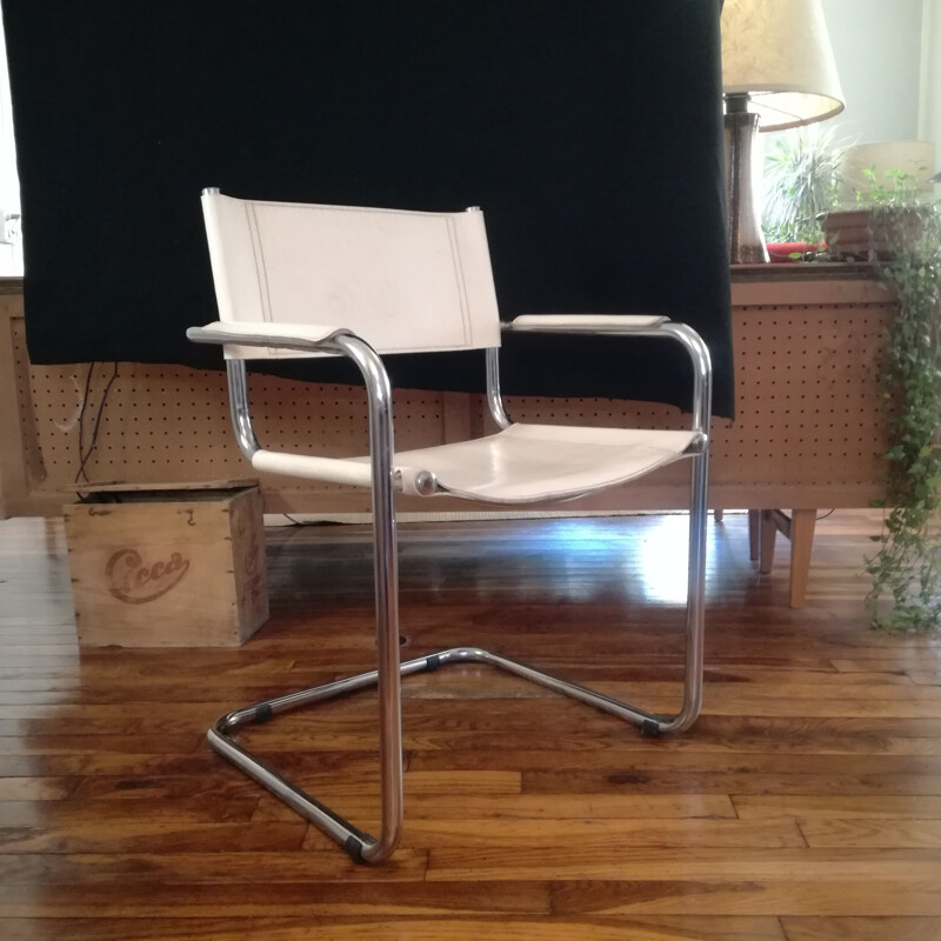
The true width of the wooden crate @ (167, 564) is 1.3 ft.
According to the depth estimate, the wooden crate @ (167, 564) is 8.4 ft from the camera.
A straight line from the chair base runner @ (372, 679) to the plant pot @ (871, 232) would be 4.4 ft long.
